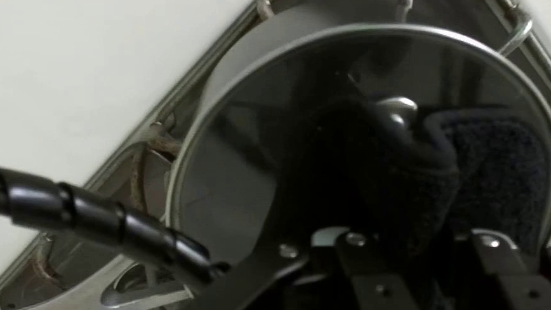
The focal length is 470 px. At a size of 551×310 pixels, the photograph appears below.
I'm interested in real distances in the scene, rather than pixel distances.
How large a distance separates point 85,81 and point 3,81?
0.047m

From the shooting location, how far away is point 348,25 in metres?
0.156

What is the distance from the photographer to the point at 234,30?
0.279m

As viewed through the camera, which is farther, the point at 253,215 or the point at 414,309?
the point at 253,215

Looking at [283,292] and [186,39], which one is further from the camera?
[186,39]

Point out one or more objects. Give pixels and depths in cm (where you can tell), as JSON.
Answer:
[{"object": "pot holder", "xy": [488, 173], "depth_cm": 15.5}, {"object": "glass lid", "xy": [247, 147]}]

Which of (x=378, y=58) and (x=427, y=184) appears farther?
(x=378, y=58)

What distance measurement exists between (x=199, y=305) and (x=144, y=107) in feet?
0.720

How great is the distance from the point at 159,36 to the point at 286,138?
0.471ft

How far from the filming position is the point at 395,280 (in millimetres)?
99

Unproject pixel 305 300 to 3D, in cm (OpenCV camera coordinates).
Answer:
(0.8, 3.7, 11.8)

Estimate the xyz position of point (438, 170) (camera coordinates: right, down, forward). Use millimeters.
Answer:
(48, 5, 135)

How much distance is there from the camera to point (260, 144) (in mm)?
174

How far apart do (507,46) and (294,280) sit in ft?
0.682

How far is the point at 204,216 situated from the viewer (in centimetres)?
18.6

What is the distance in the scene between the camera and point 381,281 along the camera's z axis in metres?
0.099

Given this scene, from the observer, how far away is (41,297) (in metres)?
0.365

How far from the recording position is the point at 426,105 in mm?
169
